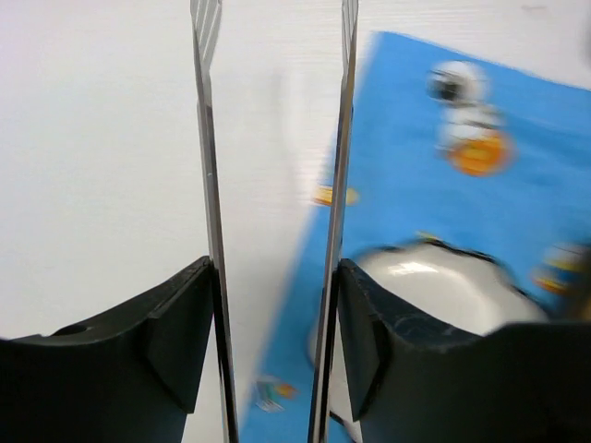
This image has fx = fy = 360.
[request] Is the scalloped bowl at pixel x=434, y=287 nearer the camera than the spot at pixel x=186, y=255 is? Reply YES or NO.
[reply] YES
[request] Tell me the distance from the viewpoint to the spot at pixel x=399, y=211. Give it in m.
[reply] 0.261
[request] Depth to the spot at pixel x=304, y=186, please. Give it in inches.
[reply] 10.8
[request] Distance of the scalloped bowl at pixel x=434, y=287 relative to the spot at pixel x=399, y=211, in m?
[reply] 0.058
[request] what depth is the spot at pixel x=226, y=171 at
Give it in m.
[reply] 0.287
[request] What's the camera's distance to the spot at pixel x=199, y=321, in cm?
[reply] 11.9
